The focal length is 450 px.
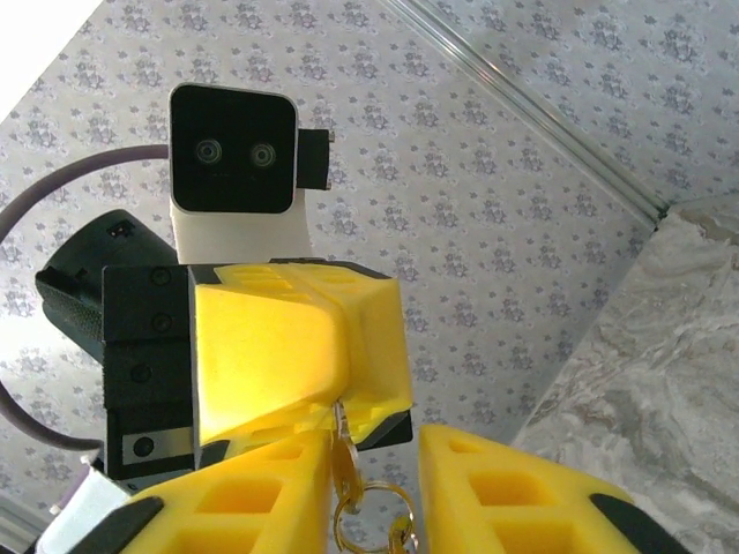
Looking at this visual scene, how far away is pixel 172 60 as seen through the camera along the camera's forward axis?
2.350 ft

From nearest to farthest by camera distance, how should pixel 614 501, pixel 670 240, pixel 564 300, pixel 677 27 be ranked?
pixel 614 501
pixel 677 27
pixel 670 240
pixel 564 300

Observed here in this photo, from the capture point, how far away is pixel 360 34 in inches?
29.59

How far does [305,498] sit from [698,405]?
557 mm

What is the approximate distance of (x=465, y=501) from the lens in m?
0.06

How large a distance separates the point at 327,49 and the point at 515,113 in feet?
1.11

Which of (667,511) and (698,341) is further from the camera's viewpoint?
(698,341)

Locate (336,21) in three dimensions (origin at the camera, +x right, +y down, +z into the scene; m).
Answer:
(-0.058, -0.428, 0.747)

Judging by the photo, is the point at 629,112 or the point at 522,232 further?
the point at 522,232

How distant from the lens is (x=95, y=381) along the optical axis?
70.3 centimetres

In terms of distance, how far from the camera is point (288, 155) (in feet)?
0.54

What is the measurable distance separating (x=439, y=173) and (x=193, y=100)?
65.5cm

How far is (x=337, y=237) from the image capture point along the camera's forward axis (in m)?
0.75

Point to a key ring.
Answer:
[378, 515]

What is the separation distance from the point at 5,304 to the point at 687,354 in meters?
0.95

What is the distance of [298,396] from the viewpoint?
0.08 metres

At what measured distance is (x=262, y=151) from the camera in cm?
16.0

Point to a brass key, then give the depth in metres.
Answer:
[344,454], 0.089 metres

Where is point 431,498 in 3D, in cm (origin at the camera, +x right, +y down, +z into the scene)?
(1.0, 3.6, 7.4)
